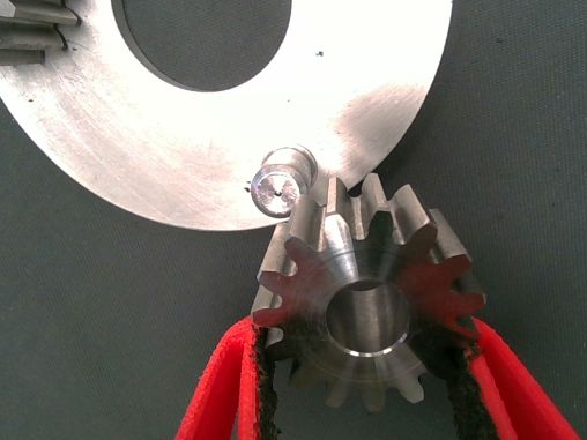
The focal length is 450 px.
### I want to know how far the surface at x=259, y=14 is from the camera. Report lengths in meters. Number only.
0.130

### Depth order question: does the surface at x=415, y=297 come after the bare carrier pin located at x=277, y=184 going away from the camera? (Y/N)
N

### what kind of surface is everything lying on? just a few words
a dark, fabric-like mat

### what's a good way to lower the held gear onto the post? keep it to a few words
line up its hole, lower gently

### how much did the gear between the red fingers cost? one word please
unknown

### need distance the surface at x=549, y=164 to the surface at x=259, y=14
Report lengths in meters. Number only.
0.100

